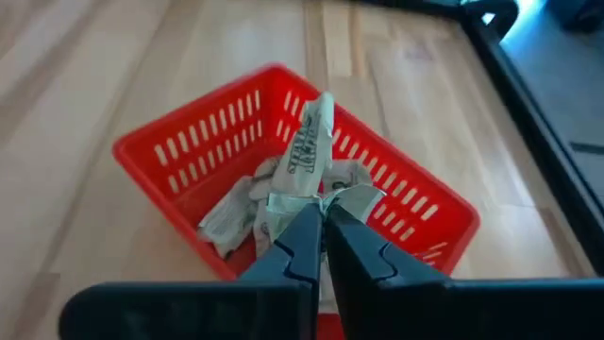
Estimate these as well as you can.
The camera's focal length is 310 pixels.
* **sensor-to-surface at (393, 313) distance:** 2 inches
* **depth of the surface at (196, 224):** 7 inches
* **camera proximity the surface at (458, 53) vs the surface at (415, 103):** the surface at (415, 103)
* **the surface at (23, 19) distance from lens:** 11 inches
* **the surface at (415, 103) ↔ the surface at (258, 50) distance:** 6 inches
* **the surface at (346, 90) observed depth:** 11 inches
